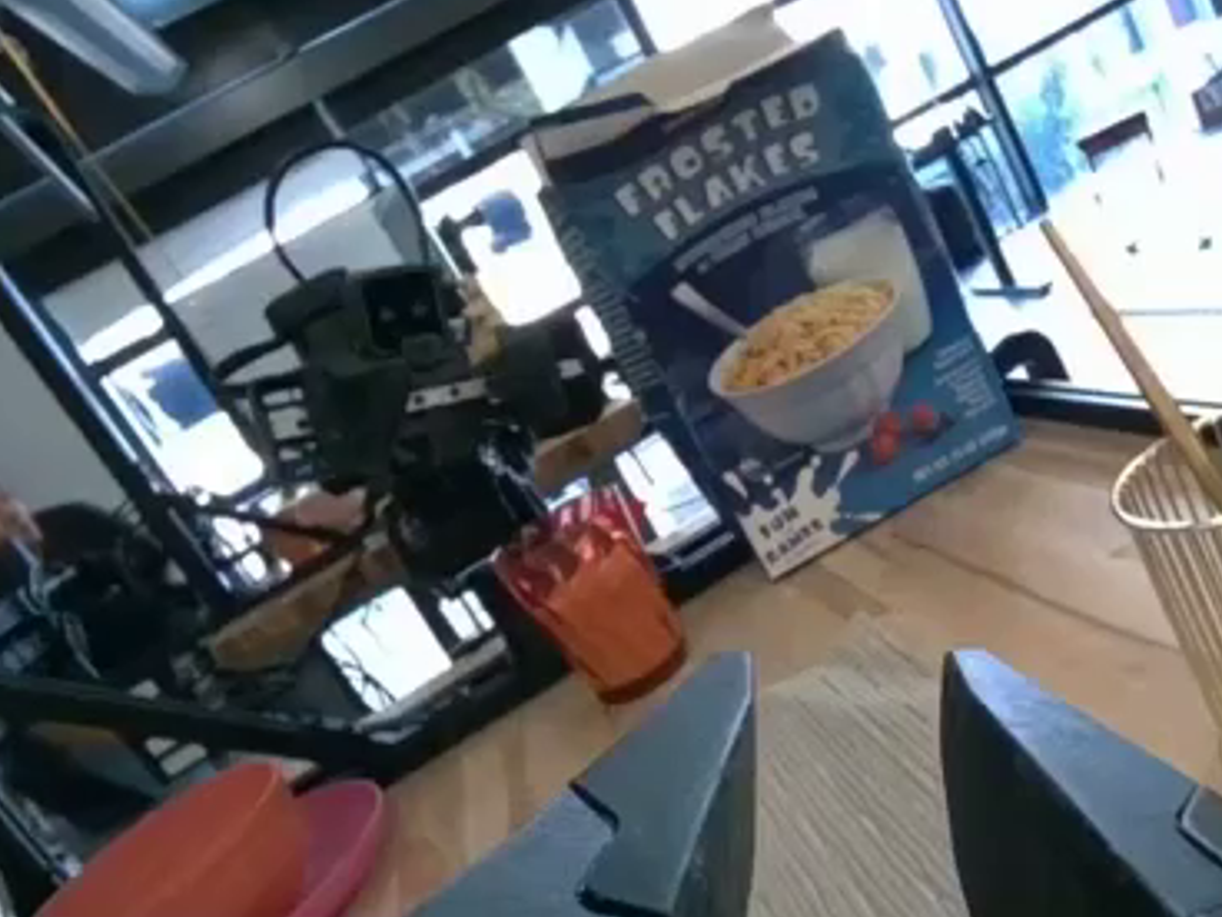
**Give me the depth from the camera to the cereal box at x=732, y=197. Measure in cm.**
That's 71.3 cm.

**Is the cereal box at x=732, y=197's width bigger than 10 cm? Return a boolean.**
True

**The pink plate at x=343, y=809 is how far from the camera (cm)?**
About 70.5 cm.

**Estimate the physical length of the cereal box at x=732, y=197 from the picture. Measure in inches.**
I'd say 13.5 in.

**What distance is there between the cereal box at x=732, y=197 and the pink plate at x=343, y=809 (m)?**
roughly 0.476 m

